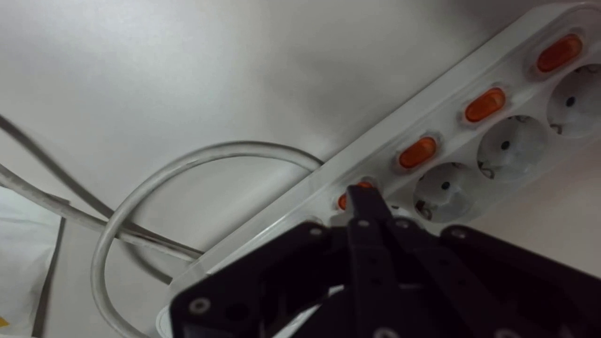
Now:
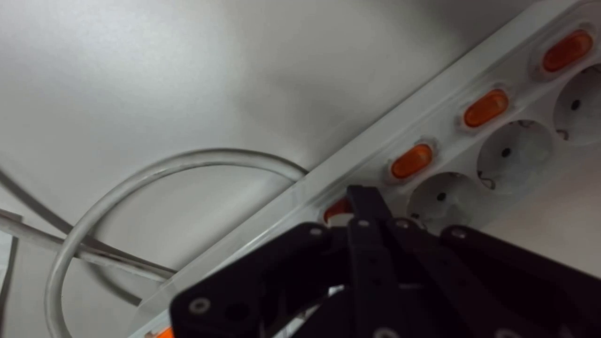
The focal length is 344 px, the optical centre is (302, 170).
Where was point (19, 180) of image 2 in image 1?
[68, 169]
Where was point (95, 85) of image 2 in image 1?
[136, 84]
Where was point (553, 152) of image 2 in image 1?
[548, 145]
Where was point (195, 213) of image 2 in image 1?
[221, 200]
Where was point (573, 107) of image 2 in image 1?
[568, 103]
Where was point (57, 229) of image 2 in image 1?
[99, 213]
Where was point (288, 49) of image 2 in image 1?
[307, 52]
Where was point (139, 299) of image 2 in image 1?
[170, 278]
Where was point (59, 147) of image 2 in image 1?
[104, 140]
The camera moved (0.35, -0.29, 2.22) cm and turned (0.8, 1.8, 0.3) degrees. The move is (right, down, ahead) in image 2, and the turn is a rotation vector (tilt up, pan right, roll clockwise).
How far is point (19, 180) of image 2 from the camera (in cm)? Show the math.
In image 1: (68, 169)
Lens distortion: small
Without the rotation = (68, 169) rotated by (-0.8, -1.8, -0.3) degrees = (52, 175)
Disparity in x = 52 - 19 = 33 px
Pixels from centre = 52 - 302 = -250 px
Depth = (focal length * move right - pixels from centre * move ahead) / disparity = (344 * 0.35 - (-250) * 2.22) / 33 = (120.4 - (-555)) / 33 = 675.4 / 33 = 20.5 cm
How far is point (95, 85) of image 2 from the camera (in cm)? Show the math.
In image 1: (136, 84)
Lens distortion: small
Without the rotation = (136, 84) rotated by (-0.8, -1.8, -0.3) degrees = (123, 89)
Disparity in x = 123 - 95 = 28 px
Pixels from centre = 123 - 302 = -179 px
Depth = (focal length * move right - pixels from centre * move ahead) / disparity = (344 * 0.35 - (-179) * 2.22) / 28 = (120.4 - (-397.38)) / 28 = 517.78 / 28 = 18.5 cm
